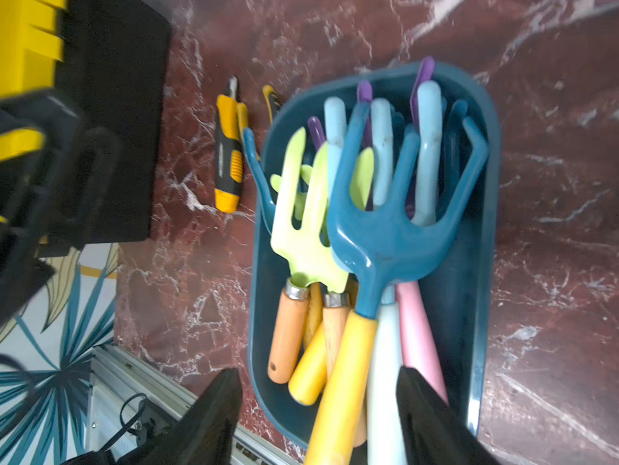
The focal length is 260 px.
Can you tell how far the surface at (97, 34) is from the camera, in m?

0.343

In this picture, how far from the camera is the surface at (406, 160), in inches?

5.8

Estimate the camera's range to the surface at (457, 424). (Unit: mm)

66

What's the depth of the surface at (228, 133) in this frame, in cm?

31.6

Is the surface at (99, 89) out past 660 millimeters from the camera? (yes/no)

No.

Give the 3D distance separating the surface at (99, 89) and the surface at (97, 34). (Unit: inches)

2.4

